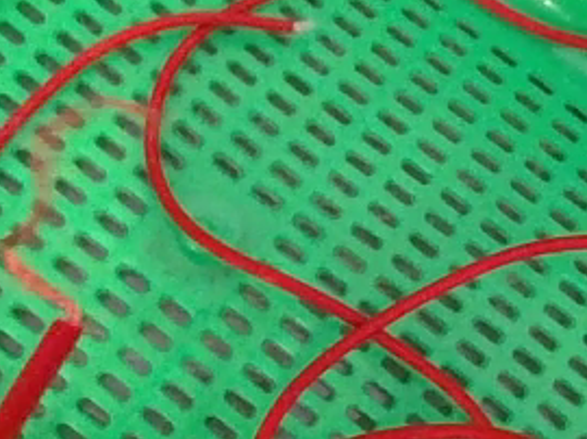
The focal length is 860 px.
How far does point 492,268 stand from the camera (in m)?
0.20

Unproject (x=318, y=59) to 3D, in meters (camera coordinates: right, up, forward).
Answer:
(0.006, 0.039, 0.204)

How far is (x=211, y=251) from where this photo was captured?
0.617 feet

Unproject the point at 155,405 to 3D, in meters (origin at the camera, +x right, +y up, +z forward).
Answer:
(-0.029, -0.039, 0.185)

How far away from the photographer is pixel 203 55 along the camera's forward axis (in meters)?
0.20

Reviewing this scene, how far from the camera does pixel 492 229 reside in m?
0.20

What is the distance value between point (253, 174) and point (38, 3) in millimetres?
64

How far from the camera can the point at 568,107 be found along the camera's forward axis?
20.7 cm

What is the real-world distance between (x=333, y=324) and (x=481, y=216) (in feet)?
0.14

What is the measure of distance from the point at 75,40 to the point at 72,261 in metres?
0.05

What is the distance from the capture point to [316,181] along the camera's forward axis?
0.650ft

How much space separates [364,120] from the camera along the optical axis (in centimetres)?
20.2

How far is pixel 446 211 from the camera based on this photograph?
0.654 ft

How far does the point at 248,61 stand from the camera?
0.20m

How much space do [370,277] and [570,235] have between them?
49mm

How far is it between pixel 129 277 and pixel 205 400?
1.26 inches

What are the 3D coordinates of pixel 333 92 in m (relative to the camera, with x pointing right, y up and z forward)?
(0.010, 0.030, 0.203)

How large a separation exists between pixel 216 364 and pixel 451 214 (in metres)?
0.06
